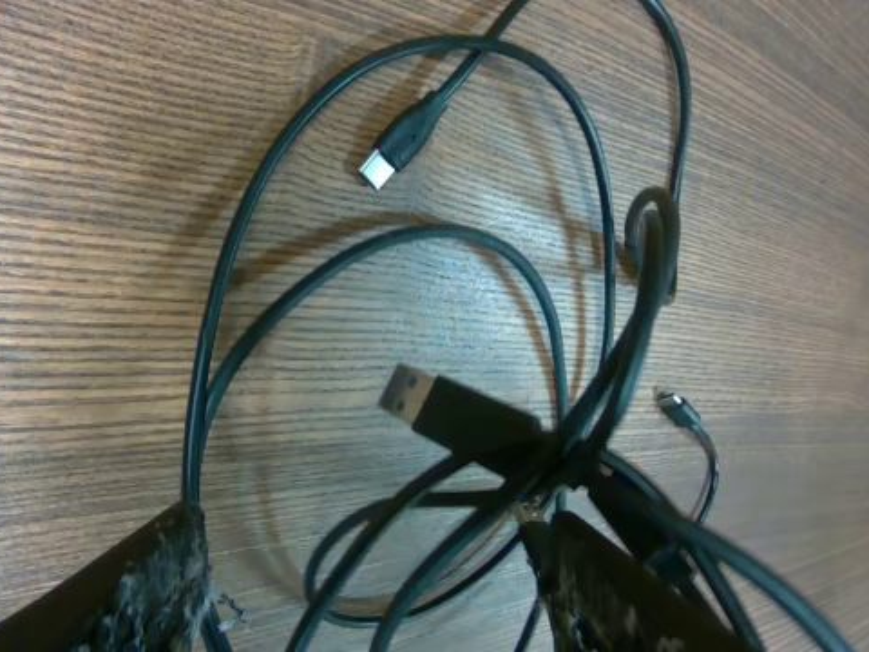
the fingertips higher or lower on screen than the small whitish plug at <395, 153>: Lower.
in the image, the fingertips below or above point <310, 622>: Above.
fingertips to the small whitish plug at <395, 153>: 9.3 centimeters.
